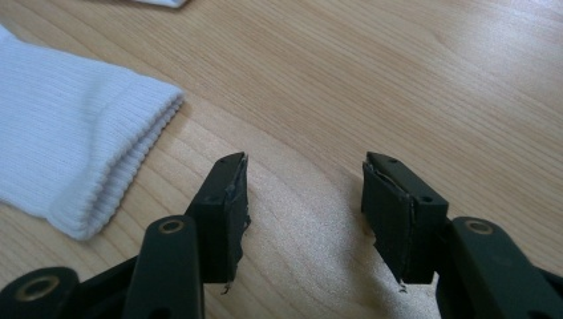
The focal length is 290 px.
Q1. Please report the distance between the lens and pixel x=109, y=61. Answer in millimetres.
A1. Around 144 millimetres

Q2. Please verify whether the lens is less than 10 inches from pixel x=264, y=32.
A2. Yes

